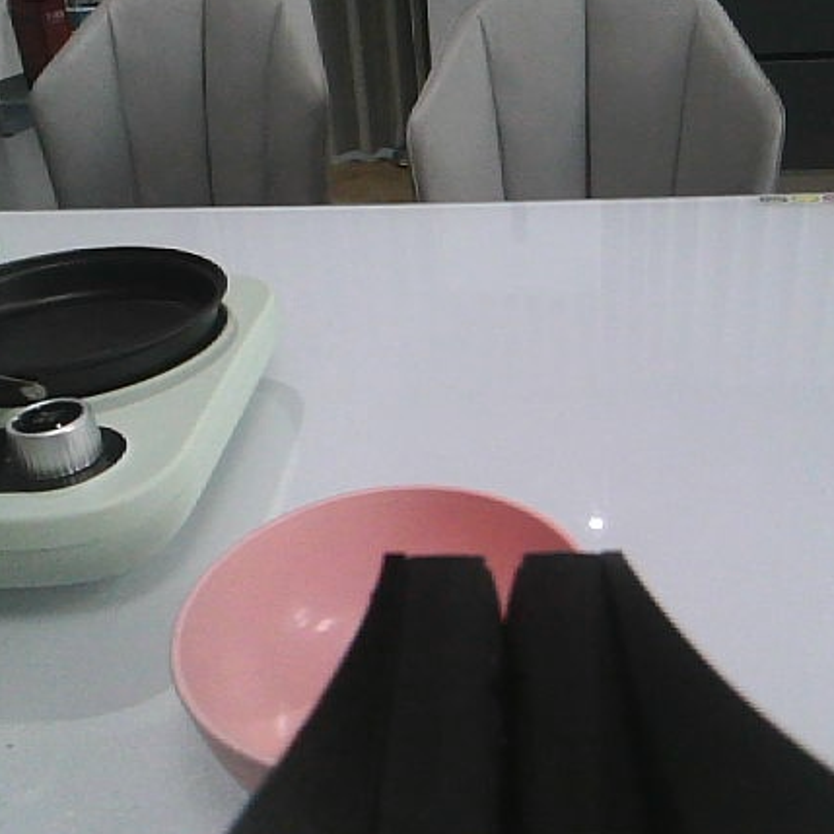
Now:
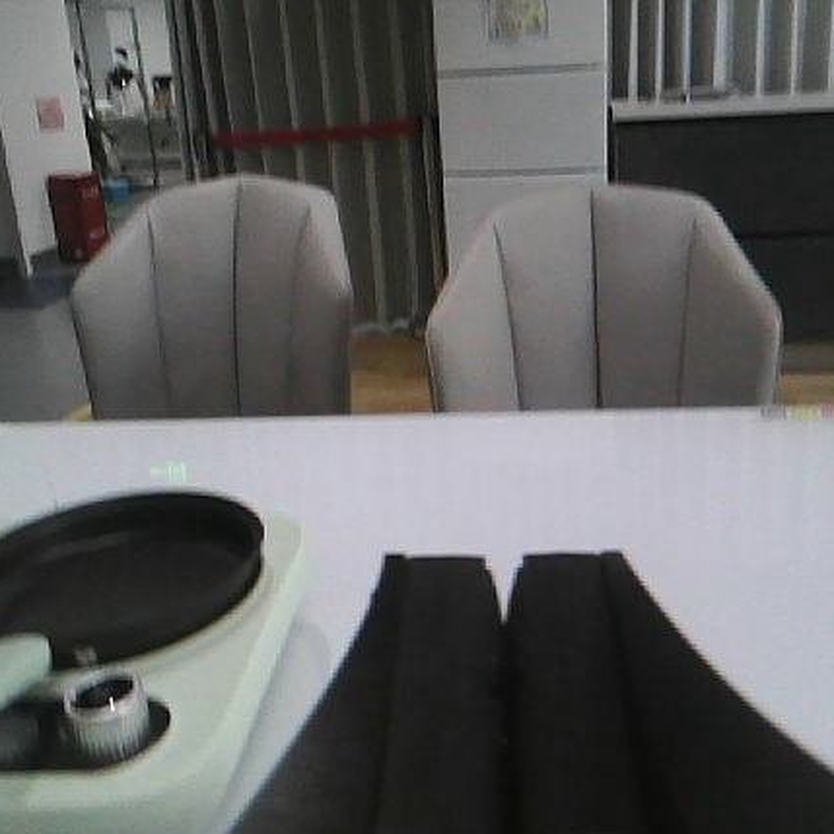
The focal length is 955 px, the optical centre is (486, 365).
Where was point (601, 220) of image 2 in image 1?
[595, 10]
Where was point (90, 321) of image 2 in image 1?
[51, 125]
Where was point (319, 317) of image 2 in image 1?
[295, 119]
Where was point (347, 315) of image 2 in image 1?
[324, 121]
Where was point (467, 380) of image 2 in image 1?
[451, 181]
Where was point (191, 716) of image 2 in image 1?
[149, 440]
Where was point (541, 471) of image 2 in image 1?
[526, 251]
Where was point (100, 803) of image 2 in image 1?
[48, 520]
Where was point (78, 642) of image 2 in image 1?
[24, 379]
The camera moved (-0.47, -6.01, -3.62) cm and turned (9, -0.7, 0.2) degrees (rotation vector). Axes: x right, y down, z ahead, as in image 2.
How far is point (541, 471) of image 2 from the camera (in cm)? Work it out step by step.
In image 1: (526, 251)
Lens distortion: small
With the camera's turn undone = (526, 251) rotated by (-9, 0.7, -0.2) degrees = (537, 401)
Parallax in y = 401 − 471 = -70 px
Pixels from centre = 401 − 365 = 36 px
Depth = (focal length × move down − pixels from centre × move ahead) / parallax = (955 × (-6.01) − 36 × (-3.62)) / (-70) = (-5739.55 − (-130.32)) / (-70) = -5609.23 / (-70) = 80.1 cm
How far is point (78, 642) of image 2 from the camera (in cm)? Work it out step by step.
In image 1: (24, 379)
Lens distortion: small
With the camera's turn undone = (24, 379) rotated by (-9, 0.7, -0.2) degrees = (32, 532)
Parallax in y = 532 − 642 = -110 px
Pixels from centre = 532 − 365 = 167 px
Depth = (focal length × move down − pixels from centre × move ahead) / parallax = (955 × (-6.01) − 167 × (-3.62)) / (-110) = (-5739.55 − (-604.54)) / (-110) = -5135.01 / (-110) = 46.7 cm
